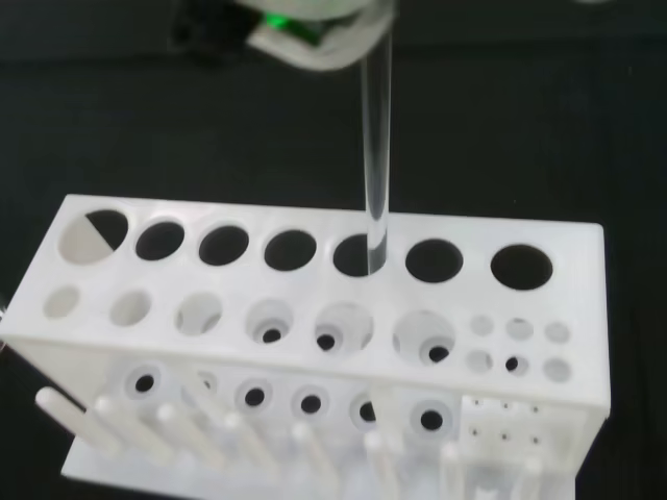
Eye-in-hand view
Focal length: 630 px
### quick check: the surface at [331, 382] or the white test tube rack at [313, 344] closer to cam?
the white test tube rack at [313, 344]

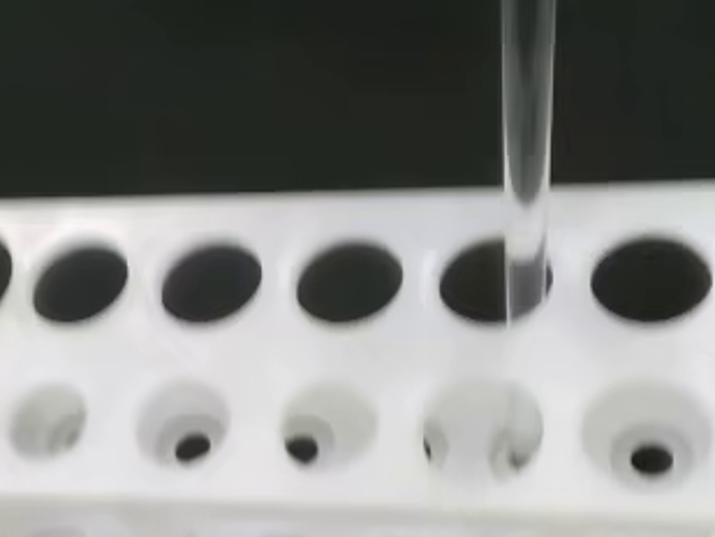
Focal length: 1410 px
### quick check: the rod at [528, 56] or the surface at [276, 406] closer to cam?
the rod at [528, 56]

